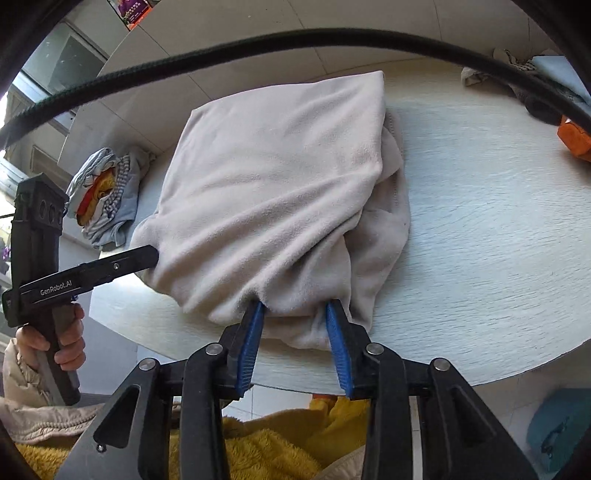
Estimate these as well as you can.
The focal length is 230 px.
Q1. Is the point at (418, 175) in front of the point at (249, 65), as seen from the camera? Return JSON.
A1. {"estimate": true}

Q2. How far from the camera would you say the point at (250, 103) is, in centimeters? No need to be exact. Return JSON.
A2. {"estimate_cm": 17}

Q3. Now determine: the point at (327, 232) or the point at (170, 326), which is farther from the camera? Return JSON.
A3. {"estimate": "point at (170, 326)"}

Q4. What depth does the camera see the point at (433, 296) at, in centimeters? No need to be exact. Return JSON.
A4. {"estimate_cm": 12}

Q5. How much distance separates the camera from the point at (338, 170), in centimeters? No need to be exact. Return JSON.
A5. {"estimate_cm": 13}

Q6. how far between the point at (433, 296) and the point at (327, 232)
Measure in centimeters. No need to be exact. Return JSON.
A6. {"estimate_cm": 8}

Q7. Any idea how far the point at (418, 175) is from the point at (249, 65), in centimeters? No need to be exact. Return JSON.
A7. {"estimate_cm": 29}

